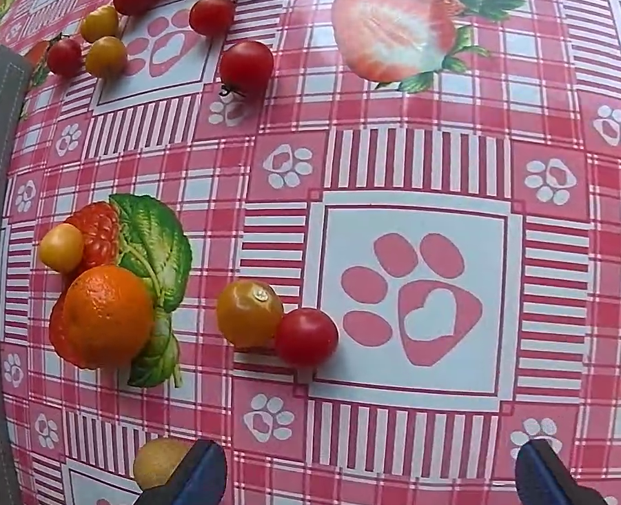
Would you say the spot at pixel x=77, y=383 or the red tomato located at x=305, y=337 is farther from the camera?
The spot at pixel x=77, y=383
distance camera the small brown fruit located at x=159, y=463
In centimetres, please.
Approximately 13.5 cm
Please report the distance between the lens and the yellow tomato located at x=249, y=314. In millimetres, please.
Approximately 137 mm
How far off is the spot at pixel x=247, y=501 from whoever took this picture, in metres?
Approximately 0.145 m
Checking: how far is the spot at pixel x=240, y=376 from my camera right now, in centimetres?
Approximately 15.4 cm
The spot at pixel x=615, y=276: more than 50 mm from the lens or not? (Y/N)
Y
